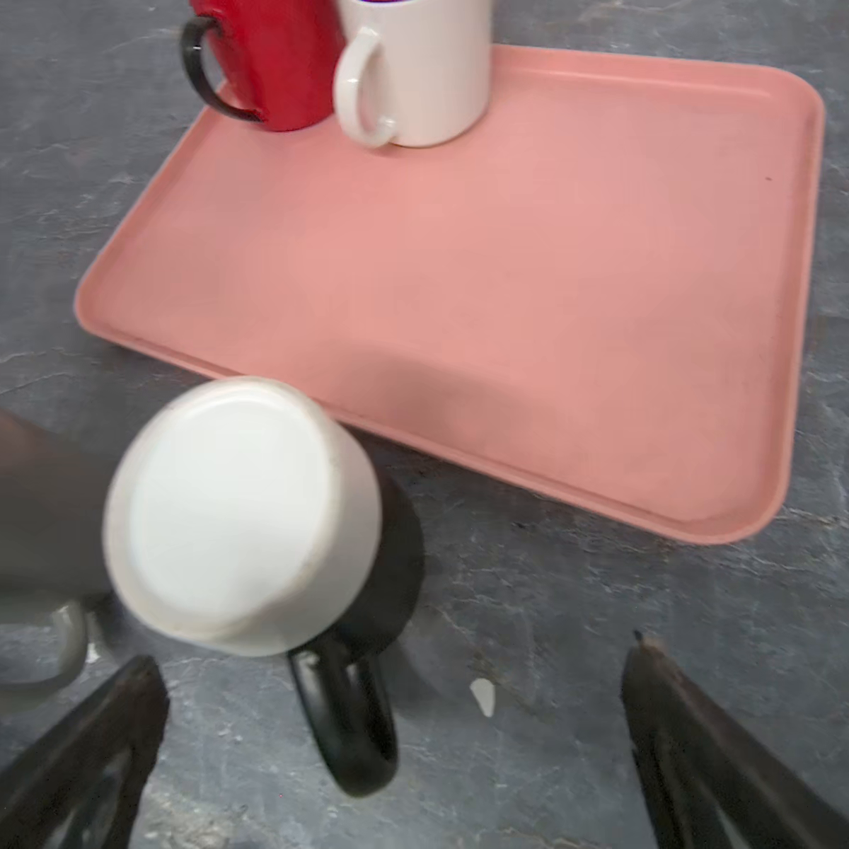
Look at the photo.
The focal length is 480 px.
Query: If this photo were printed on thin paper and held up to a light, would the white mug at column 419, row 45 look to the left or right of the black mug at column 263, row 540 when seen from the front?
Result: right
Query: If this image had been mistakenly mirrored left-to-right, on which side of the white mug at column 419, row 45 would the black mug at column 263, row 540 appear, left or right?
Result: right
